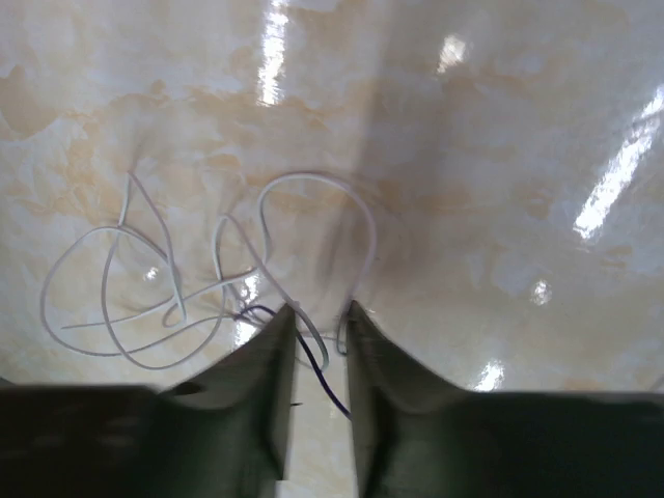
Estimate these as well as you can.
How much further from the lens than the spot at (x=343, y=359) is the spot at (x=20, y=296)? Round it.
Around 3 inches deeper.
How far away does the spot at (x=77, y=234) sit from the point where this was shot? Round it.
Its depth is about 8 inches.
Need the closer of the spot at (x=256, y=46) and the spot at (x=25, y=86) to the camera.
The spot at (x=256, y=46), I think.
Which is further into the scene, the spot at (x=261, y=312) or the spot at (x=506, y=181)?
The more distant is the spot at (x=261, y=312).
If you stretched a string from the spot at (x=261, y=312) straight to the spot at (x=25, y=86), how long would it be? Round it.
About 6 inches, straight-line.
